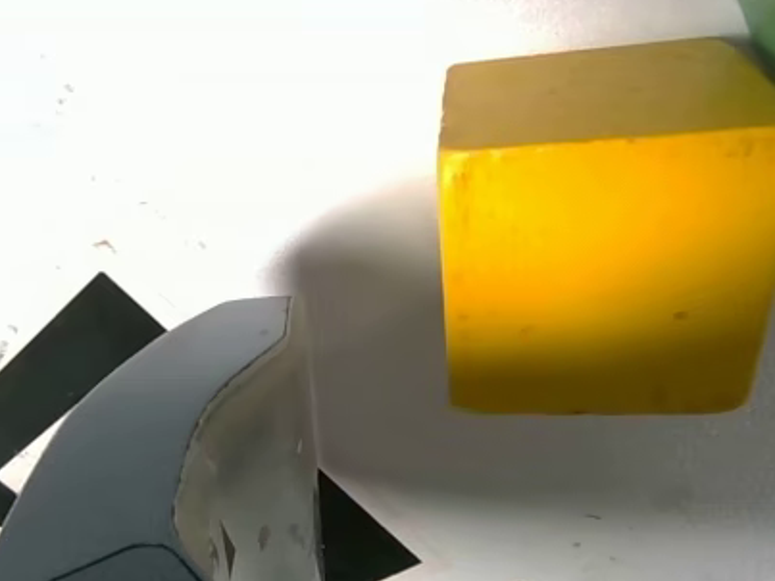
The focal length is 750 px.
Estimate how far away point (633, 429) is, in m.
0.155
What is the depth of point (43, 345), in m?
0.175
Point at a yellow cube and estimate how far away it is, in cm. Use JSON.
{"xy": [610, 229], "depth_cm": 9.1}
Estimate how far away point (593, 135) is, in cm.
8.7
